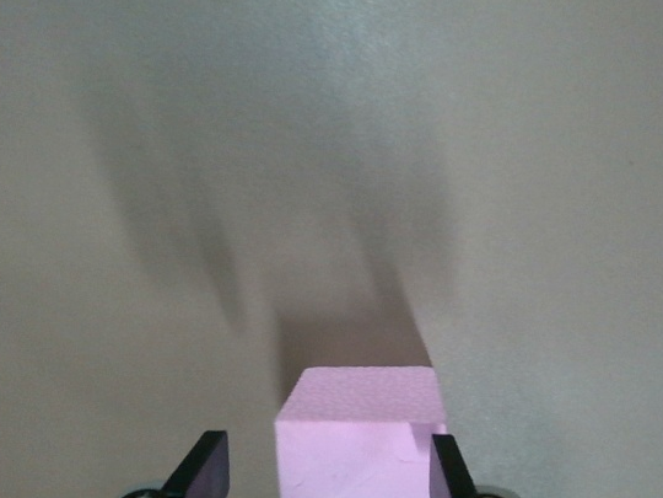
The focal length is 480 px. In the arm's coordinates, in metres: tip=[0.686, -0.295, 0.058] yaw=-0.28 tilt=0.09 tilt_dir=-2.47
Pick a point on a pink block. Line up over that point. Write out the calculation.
Pink block: pixel (359, 466)
Where the gripper would land: (331, 454)
Offset right in the picture ~ 0.010 m
Offset up in the picture ~ -0.005 m
Picture right, in the arm's axes = (cos(yaw), sin(yaw)) = (cos(-0.28), sin(-0.28)) = (0.961, -0.276)
Picture up, in the arm's axes = (-sin(yaw), cos(yaw)) = (0.276, 0.961)
Move = offset right * picture right + offset up * picture up = 0.010 * (0.961, -0.276) + (-0.005) * (0.276, 0.961) = (0.008, -0.008) m
Goal = tip + move = (0.686, -0.295) + (0.008, -0.008) = (0.694, -0.303) m
Distance to move = sqrt(0.008**2 + (-0.008)**2) = 0.011 m
Lined up before moving (within 0.02 m)? 0.011 < 0.02, so yes
